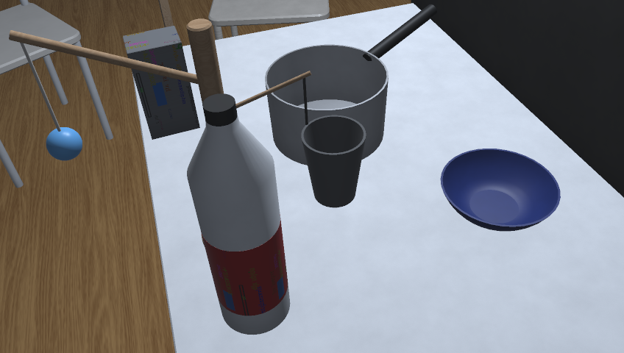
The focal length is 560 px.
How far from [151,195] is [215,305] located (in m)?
0.247

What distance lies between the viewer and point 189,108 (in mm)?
978

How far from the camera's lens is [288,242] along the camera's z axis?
2.618ft

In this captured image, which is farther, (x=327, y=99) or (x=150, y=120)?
(x=327, y=99)

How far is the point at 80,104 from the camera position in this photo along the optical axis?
97.33 inches

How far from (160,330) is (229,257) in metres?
1.110

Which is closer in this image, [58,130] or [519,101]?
[58,130]

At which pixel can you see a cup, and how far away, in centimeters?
(333,168), 67.5 centimeters

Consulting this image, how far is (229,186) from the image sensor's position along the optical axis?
1.741ft

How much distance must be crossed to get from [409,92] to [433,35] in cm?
23.3

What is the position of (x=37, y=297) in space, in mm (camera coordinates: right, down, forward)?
(-825, 365, 1693)

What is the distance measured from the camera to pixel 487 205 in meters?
0.830

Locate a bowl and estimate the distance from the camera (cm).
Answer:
[500,189], 85.3 cm

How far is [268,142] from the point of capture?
97.2 cm

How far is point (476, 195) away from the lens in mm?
847

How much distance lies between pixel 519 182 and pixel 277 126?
387mm

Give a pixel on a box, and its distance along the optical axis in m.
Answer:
[159, 91], 0.937 m

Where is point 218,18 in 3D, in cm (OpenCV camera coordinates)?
(-33.3, -56.5, 201.3)

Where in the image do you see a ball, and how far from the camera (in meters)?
(64, 143), 0.649 meters

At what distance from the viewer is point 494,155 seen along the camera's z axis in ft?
2.822

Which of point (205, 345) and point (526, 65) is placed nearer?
point (205, 345)
